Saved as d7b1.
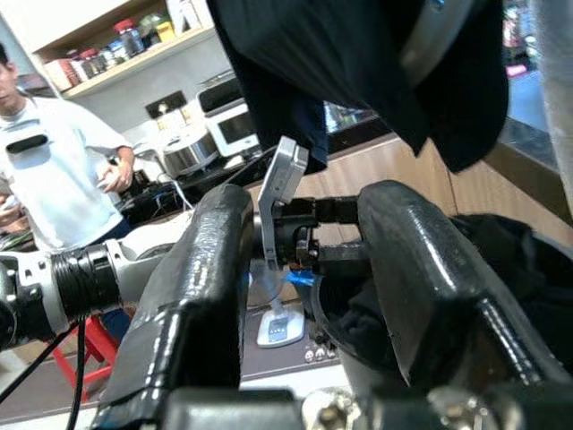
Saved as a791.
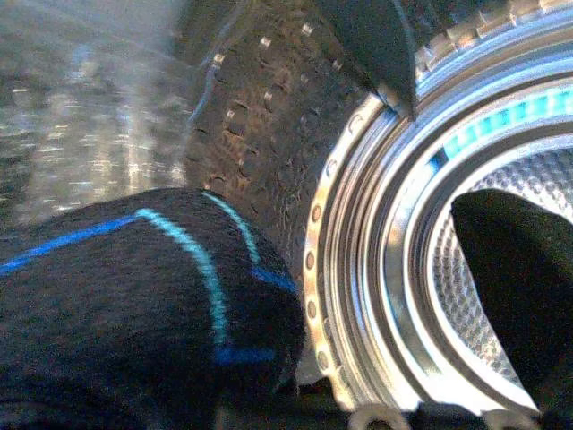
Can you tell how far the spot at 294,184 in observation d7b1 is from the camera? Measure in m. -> The depth is 0.27 m.
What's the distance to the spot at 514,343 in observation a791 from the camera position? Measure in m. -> The depth is 0.08 m.
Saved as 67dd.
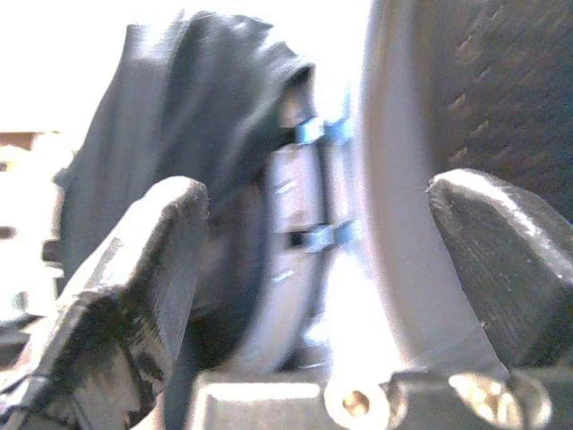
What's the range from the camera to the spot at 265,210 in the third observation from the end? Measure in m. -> Roughly 0.27 m.
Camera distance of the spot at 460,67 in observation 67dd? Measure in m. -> The camera is 0.29 m from the spot at 460,67 in observation 67dd.
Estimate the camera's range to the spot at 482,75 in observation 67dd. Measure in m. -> Roughly 0.30 m from the viewpoint.
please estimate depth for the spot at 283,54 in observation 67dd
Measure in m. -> The depth is 0.26 m.
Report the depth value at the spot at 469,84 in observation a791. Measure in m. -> It's about 0.42 m away.
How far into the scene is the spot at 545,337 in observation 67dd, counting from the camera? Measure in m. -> Looks like 0.06 m.
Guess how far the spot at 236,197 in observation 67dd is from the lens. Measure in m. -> Around 0.26 m.
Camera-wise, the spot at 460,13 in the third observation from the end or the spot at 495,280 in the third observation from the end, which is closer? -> The spot at 495,280 in the third observation from the end is the nearer one.
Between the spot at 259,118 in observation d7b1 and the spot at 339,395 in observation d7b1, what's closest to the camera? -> The spot at 339,395 in observation d7b1, it seems.
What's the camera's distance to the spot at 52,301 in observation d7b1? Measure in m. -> Somewhere near 0.26 m.
